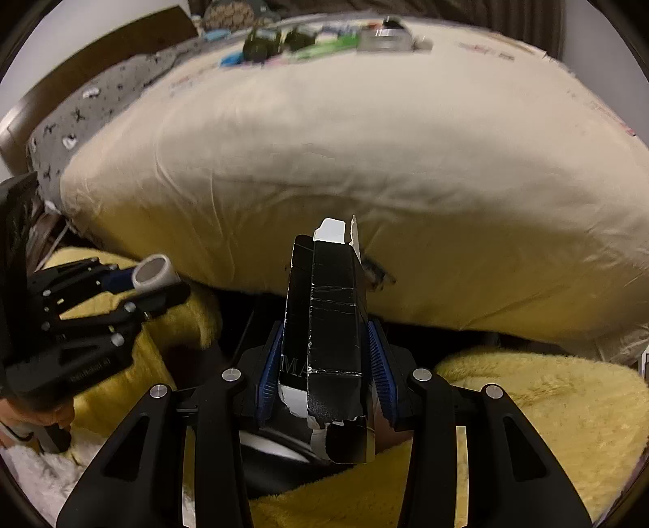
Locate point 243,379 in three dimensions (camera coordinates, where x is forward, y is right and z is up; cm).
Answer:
(7.3, -2.6, -3.7)

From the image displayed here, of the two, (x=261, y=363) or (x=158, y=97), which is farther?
(x=158, y=97)

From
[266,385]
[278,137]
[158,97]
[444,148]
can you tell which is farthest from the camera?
[158,97]

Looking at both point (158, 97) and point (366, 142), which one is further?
point (158, 97)

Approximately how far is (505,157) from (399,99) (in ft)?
0.25

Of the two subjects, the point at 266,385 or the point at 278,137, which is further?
the point at 278,137

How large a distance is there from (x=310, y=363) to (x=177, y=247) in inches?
10.54

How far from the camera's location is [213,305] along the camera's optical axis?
0.44 m

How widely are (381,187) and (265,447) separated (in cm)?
36.2

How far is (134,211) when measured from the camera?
0.764 feet

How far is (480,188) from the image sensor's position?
0.394 ft

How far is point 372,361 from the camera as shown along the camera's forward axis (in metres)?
0.10

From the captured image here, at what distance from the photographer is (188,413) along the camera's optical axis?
0.06 m

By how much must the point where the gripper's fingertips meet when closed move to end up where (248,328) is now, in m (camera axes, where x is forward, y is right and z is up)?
(0.209, -0.109, -0.052)

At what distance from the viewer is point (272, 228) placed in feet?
0.65

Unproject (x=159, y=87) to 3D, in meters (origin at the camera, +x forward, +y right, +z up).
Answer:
(0.446, -0.458, 0.503)

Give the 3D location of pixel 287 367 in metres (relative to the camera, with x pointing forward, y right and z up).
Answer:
(0.091, -0.014, -0.039)

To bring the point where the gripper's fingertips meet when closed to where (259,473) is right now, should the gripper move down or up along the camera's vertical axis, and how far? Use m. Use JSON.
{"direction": "down", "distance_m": 0.247}

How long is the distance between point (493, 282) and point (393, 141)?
13.6 cm

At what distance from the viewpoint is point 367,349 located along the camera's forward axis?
0.321ft

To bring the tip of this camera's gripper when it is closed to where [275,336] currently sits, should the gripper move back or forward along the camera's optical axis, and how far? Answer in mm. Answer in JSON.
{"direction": "back", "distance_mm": 30}

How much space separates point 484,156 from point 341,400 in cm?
14.6

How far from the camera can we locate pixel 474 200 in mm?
125

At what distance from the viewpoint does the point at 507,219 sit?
122 millimetres

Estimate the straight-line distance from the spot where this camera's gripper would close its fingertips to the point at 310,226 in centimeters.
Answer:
8.7

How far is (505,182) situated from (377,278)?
133mm

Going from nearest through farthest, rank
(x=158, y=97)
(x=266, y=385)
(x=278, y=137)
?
(x=266, y=385)
(x=278, y=137)
(x=158, y=97)
